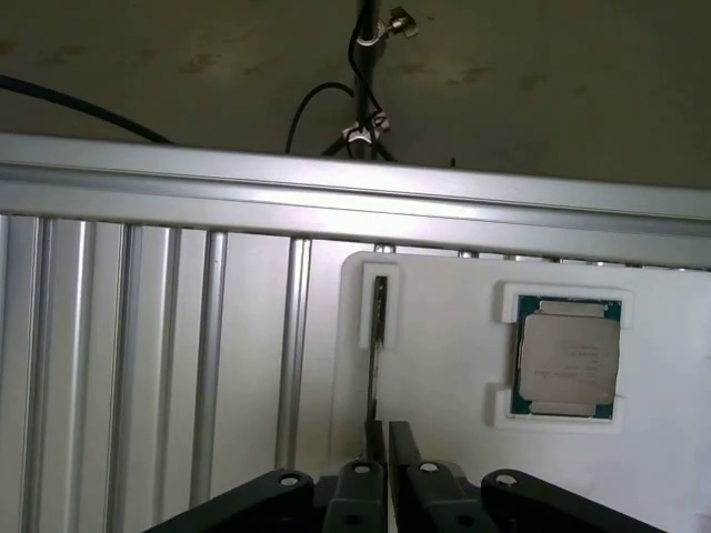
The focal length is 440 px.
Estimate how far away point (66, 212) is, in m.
0.203
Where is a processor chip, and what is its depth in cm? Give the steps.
Location: (569, 338)
Edge pixels: (563, 415), (570, 299)
Size in pixels = √((570 - 563)² + (415 - 299)²) = 116 px
Physical size ≈ 5.1 cm
Distance = focal length × physical size / size in pixels = 440 × 5.1 / 116 = 19.3 cm
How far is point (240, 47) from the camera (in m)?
1.061
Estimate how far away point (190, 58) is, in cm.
105.8
